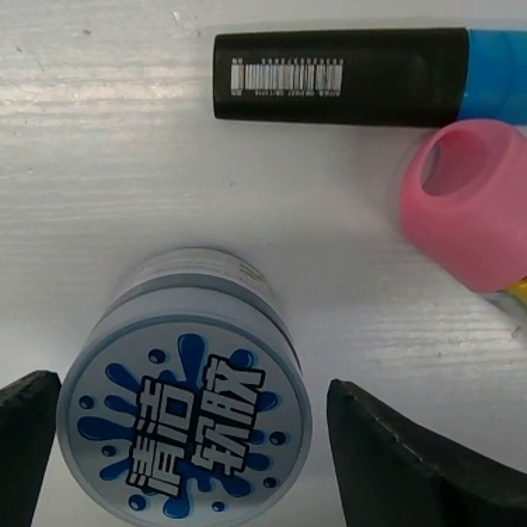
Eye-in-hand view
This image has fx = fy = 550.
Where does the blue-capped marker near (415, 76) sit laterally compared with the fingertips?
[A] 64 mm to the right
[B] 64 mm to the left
[A] 64 mm to the right

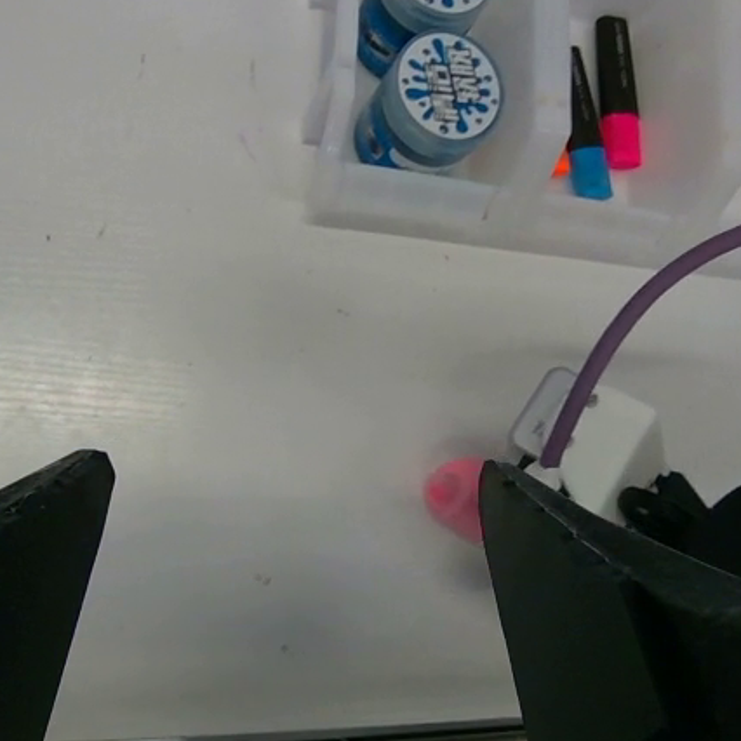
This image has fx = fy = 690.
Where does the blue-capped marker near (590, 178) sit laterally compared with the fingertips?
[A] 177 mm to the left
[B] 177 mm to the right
[B] 177 mm to the right

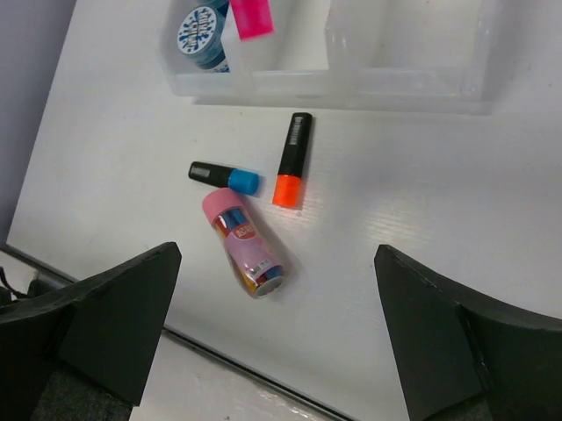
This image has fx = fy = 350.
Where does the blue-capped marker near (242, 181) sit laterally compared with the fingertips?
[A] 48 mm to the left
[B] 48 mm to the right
[A] 48 mm to the left

